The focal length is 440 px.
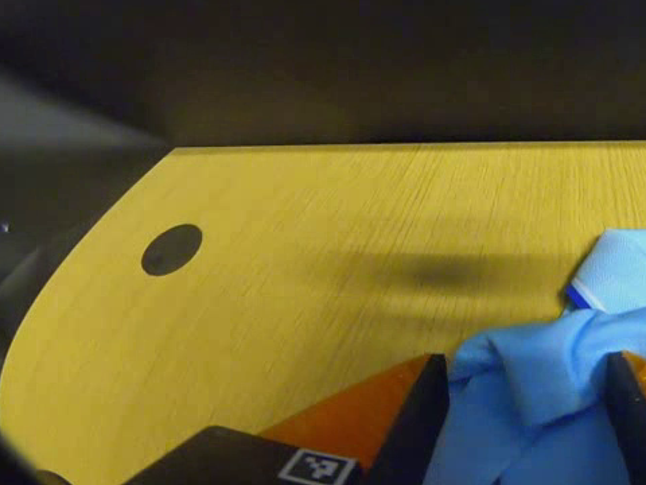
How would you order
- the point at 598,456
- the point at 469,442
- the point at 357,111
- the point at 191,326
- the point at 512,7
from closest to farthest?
1. the point at 598,456
2. the point at 469,442
3. the point at 512,7
4. the point at 191,326
5. the point at 357,111

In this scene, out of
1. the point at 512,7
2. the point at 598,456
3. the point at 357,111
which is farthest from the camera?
the point at 357,111

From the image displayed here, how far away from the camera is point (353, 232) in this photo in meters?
0.248

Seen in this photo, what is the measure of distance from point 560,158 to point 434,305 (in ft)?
0.446

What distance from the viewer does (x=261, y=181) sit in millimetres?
326

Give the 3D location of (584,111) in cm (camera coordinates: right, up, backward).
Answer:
(14.4, 8.4, -19.8)

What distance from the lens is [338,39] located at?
212mm

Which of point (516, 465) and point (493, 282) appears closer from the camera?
point (516, 465)

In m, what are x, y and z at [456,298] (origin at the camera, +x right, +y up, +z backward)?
(0.058, -0.029, -0.187)

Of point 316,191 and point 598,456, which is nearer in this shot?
point 598,456

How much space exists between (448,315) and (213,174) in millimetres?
253

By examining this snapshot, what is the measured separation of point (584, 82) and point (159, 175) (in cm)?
37.9

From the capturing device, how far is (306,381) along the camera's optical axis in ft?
0.609

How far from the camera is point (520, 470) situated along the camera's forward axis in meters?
0.112

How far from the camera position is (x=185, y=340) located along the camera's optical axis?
231mm

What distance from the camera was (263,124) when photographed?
323 mm

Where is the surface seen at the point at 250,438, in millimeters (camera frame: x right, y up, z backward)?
(-22, -50, -90)

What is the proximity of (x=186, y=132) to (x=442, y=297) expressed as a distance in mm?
294

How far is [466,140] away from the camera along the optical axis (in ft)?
0.865

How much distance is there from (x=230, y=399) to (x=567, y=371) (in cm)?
14.8

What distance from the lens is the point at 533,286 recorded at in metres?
0.175

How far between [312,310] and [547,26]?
194 mm

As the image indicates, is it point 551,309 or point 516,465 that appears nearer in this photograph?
point 516,465
